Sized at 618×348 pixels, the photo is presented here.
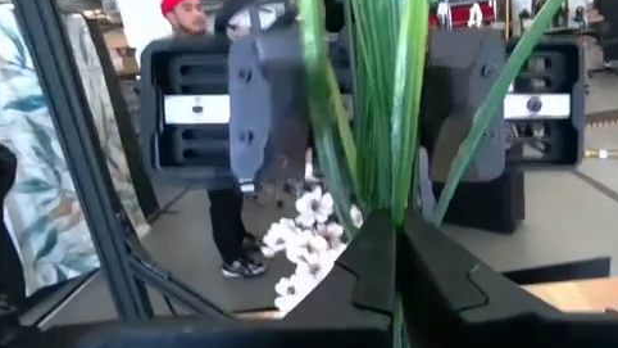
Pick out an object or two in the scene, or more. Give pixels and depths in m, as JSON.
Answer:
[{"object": "person", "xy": [228, 225], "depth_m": 2.483}]

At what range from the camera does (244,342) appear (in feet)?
0.12

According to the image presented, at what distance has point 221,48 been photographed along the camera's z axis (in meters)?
0.17

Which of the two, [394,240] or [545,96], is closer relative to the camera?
[394,240]

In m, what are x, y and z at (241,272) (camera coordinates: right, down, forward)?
(-0.392, 0.582, 2.539)

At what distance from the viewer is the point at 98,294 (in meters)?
2.65

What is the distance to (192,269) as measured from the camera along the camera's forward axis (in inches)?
108.39

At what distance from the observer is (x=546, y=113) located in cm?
15.9

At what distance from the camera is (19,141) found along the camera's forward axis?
8.121ft

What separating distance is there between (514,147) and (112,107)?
3593 millimetres

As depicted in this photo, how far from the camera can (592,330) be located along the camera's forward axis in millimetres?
33

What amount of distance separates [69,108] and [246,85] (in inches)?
18.01

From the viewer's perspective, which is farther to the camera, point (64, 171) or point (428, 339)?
point (64, 171)

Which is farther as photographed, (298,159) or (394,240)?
(298,159)

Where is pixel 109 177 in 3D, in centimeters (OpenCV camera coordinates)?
(-25.5, 0.4, 56.1)

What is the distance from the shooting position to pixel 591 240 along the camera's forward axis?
2250 millimetres

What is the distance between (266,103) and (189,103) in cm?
4.2

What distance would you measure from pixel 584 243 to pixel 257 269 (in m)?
1.88
